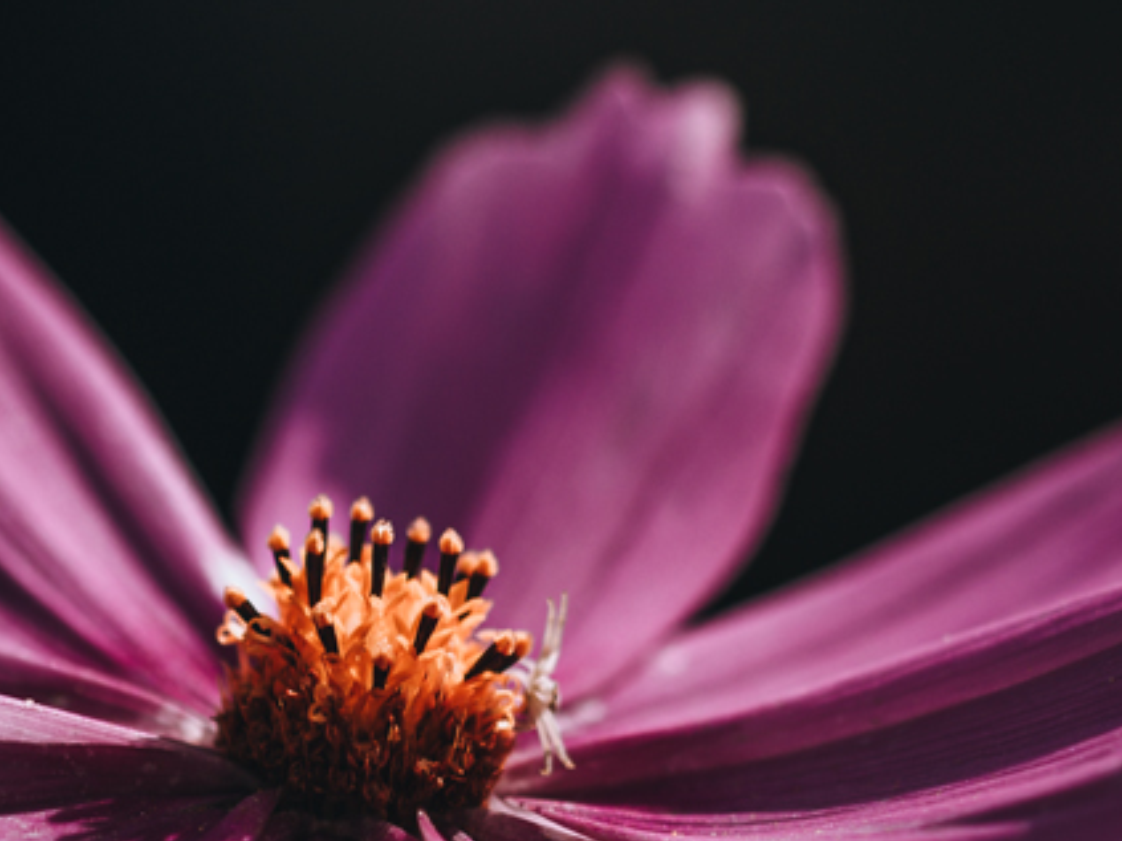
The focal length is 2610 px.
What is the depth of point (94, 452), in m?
0.103
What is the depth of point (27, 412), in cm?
10.2
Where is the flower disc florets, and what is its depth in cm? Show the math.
Location: (375, 672)
Opposite edges: (271, 534), (486, 794)
Size in pixels = sqrt((486 - 271)^2 + (794 - 534)^2) = 337 px
True size: about 1.2 cm
Depth = focal length * true size / size in pixels = 2610 * 1.2 / 337 = 9.3 cm
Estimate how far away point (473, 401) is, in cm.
10.9
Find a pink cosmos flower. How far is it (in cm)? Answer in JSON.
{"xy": [258, 696], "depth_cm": 9.3}
